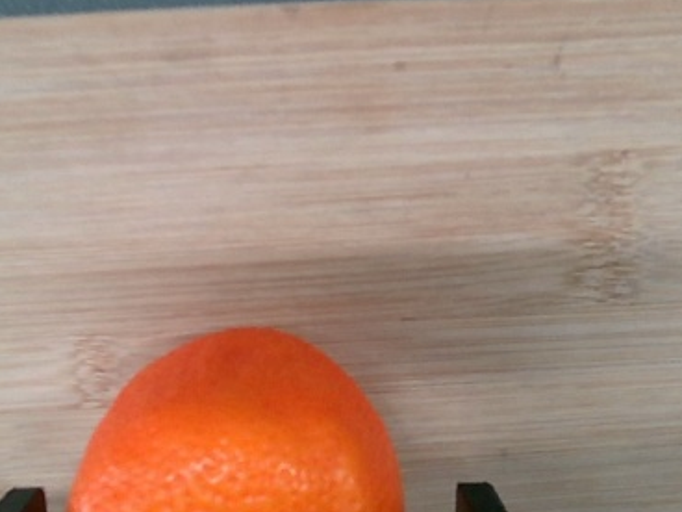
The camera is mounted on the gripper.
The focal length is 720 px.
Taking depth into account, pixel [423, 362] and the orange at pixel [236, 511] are seven centimetres apart.
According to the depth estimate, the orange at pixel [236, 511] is twelve centimetres from the camera.
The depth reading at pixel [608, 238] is seventeen centimetres.
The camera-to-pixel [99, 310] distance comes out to seventeen centimetres.
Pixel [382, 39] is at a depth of sixteen centimetres.
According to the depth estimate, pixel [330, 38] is sixteen centimetres from the camera.
